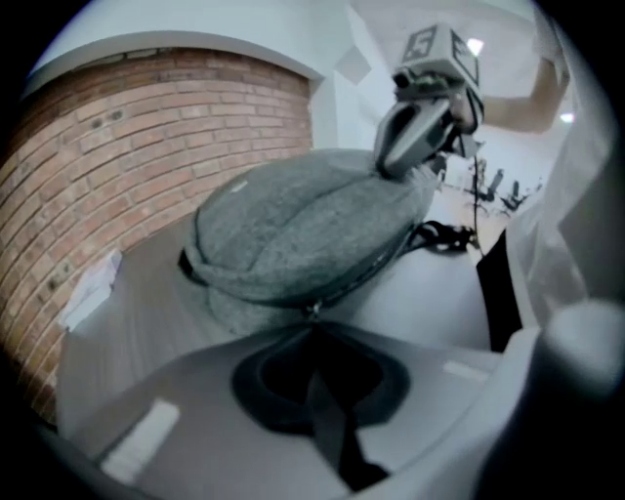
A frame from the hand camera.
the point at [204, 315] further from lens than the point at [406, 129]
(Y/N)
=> Y.
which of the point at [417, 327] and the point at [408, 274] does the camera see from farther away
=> The point at [408, 274].
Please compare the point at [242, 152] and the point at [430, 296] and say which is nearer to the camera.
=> The point at [430, 296].
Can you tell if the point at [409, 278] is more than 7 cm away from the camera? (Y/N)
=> Y.
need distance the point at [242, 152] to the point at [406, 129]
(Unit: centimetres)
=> About 70 cm.
